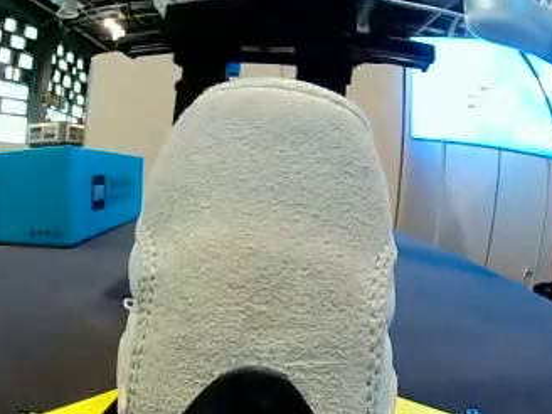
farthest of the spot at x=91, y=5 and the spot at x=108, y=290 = spot at x=91, y=5
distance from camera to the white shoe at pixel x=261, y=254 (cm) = 7.0
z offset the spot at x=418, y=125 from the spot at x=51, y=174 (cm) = 152.6
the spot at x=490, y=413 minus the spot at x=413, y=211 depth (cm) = -206.3
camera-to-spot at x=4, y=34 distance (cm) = 431.5
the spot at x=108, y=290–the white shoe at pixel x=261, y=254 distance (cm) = 27.1
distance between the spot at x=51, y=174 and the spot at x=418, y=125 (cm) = 195.3
